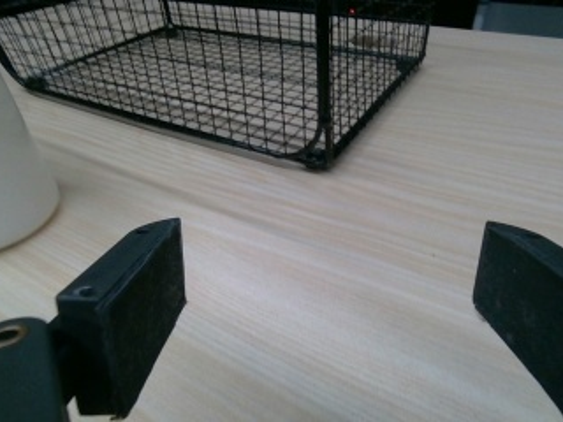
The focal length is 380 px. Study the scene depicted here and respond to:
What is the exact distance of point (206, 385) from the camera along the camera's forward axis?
0.139 m

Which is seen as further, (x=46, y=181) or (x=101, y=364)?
(x=46, y=181)

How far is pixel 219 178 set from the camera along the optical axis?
23.8 cm

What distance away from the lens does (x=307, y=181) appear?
23.0 centimetres

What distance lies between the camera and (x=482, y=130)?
0.264m

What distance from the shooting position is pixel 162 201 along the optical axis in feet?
0.732

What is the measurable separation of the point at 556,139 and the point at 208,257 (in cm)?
24.1

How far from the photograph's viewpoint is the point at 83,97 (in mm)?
345

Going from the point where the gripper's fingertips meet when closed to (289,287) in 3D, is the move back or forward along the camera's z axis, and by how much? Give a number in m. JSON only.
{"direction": "forward", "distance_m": 0.058}

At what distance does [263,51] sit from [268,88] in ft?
0.321

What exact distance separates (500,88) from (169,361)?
325 mm

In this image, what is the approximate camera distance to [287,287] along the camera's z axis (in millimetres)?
171

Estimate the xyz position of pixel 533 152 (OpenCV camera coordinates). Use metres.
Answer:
(0.164, -0.038, 0.242)

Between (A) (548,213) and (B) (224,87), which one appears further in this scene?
(B) (224,87)

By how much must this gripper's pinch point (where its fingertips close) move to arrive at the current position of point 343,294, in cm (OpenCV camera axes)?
(1.5, 3.0, 5.4)

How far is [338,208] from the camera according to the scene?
0.210m

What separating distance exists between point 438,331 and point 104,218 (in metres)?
0.177

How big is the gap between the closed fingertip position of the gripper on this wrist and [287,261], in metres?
0.073

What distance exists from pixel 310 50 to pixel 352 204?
0.259m

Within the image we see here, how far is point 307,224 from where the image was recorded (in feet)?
0.660

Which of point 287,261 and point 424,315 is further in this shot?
point 287,261

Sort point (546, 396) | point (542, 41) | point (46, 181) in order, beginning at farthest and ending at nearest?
point (542, 41) → point (46, 181) → point (546, 396)

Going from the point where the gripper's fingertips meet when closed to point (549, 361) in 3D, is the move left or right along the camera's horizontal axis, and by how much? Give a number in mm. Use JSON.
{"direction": "right", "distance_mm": 40}

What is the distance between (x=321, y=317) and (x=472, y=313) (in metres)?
0.062

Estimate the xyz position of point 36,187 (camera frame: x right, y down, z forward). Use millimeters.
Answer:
(-125, -12, 197)

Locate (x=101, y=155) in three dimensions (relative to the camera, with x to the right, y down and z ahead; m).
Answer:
(-0.124, -0.038, 0.265)

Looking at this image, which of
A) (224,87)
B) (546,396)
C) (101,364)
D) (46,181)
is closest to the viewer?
(101,364)
